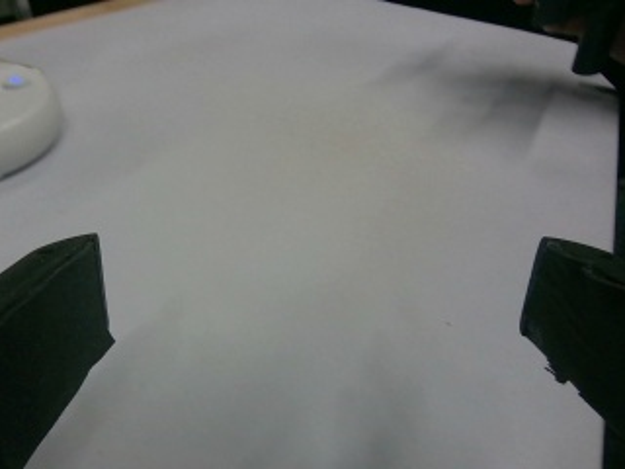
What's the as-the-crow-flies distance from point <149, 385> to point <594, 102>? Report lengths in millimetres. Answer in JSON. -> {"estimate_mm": 429}
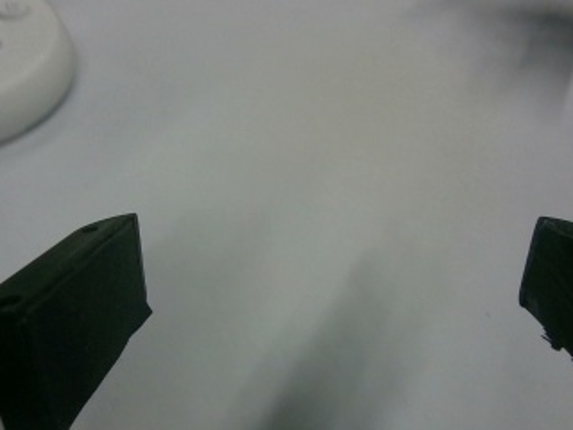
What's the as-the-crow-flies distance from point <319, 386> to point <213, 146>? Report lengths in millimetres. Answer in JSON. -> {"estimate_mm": 133}
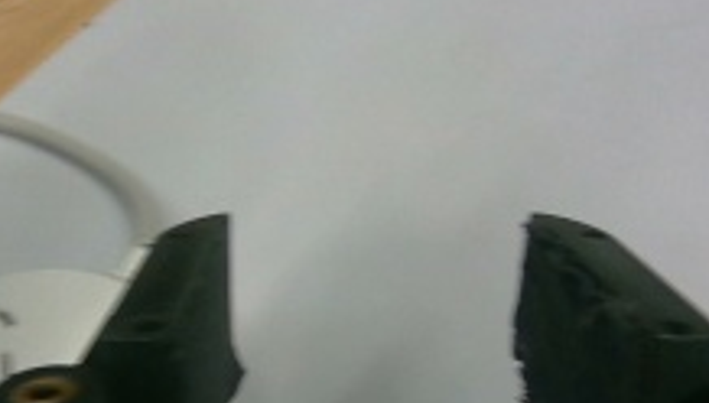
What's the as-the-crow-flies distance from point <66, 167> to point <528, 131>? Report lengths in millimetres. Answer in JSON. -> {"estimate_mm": 163}
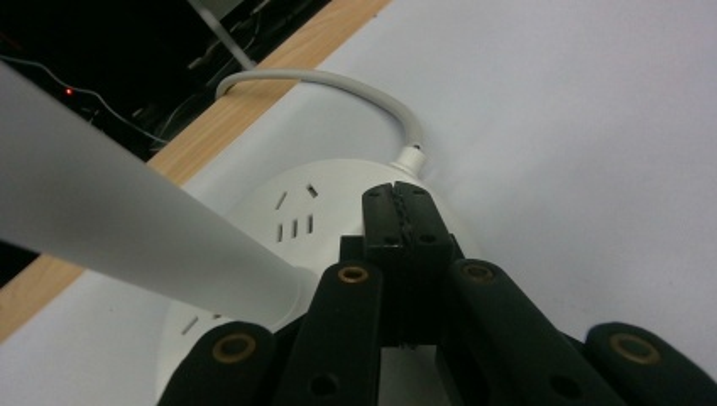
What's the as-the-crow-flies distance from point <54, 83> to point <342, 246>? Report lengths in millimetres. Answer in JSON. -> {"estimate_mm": 1856}
